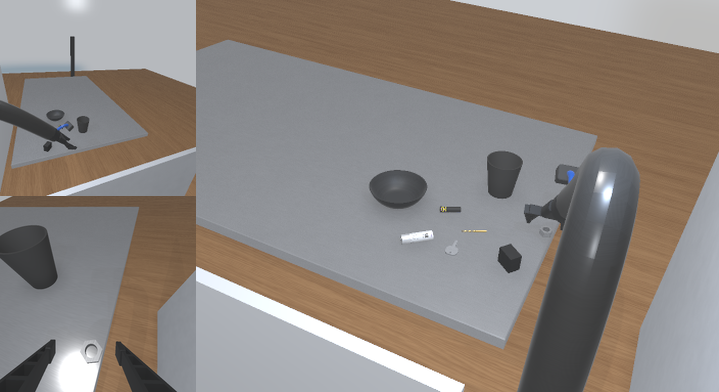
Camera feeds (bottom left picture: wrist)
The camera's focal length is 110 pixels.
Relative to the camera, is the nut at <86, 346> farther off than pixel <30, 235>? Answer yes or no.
no

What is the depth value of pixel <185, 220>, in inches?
approximately 77.5 inches

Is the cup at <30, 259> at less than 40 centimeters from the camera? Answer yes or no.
yes

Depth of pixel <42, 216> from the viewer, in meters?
approximately 0.467 meters

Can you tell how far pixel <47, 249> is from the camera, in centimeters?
approximately 17.3 centimeters

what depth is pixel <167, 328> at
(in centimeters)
approximately 76.1 centimeters

